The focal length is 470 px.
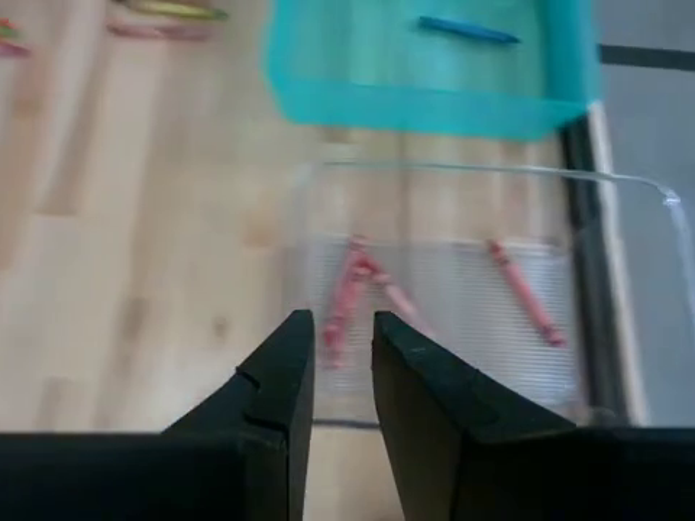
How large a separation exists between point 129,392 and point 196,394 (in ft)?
0.161

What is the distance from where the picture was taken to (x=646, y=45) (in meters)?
1.562

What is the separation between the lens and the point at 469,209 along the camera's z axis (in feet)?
1.313

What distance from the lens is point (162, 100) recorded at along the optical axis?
0.400 metres

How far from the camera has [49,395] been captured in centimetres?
32.5

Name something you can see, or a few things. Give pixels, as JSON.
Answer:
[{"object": "teal bin", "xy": [427, 87]}, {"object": "clear bin", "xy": [636, 290]}]

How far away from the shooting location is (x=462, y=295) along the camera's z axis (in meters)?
0.378

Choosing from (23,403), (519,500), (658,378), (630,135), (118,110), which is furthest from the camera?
(630,135)

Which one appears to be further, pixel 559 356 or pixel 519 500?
pixel 559 356

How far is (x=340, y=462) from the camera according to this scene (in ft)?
1.101

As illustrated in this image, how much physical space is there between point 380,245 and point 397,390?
0.299 meters

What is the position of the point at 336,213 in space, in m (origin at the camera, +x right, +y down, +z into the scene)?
(-0.010, -0.039, 0.387)

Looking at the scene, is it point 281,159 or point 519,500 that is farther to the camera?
point 281,159

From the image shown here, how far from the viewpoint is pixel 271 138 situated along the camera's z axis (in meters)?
0.400

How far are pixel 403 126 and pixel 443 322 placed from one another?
16.9cm

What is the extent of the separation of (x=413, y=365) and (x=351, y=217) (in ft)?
1.023

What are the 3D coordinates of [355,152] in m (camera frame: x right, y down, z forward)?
(0.006, -0.092, 0.404)

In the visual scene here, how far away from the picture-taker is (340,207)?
0.389 metres
